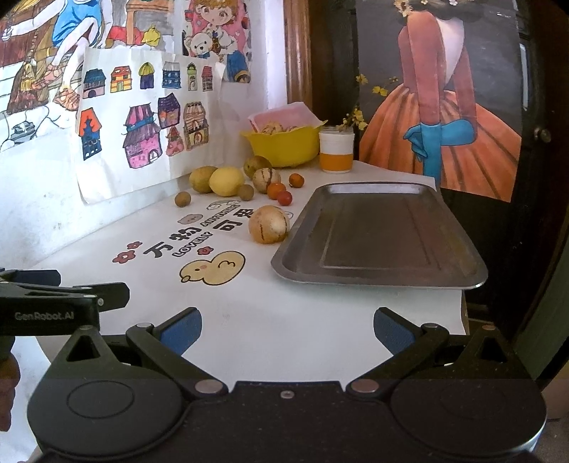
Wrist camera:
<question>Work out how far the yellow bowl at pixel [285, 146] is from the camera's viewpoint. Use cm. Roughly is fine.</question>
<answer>Estimated at 58cm.</answer>
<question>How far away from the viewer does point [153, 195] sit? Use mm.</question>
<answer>450mm from the camera.</answer>
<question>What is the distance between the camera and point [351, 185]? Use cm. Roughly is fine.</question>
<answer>Somewhere near 46cm.</answer>
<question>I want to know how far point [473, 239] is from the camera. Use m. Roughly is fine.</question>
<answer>Estimated at 0.82m.</answer>
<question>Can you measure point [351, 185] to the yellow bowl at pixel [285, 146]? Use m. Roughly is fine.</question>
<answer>Looks like 0.21m.</answer>
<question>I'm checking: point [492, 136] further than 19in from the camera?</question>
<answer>Yes</answer>
